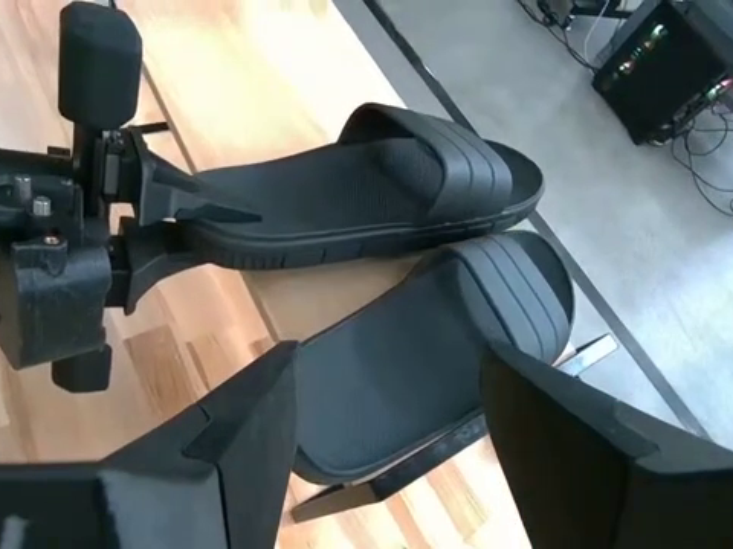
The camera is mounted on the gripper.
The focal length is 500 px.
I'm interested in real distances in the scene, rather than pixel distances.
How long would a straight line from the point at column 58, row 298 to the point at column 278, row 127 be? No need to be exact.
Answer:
About 0.22 m.
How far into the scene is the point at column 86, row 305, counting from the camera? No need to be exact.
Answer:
About 0.21 m.
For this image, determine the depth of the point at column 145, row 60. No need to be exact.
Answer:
About 0.36 m.
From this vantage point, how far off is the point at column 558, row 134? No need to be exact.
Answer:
About 2.38 m.
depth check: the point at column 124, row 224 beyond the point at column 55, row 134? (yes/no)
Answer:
No.
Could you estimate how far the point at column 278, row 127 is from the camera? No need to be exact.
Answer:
About 0.37 m.
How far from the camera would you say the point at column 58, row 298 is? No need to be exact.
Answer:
About 0.20 m.
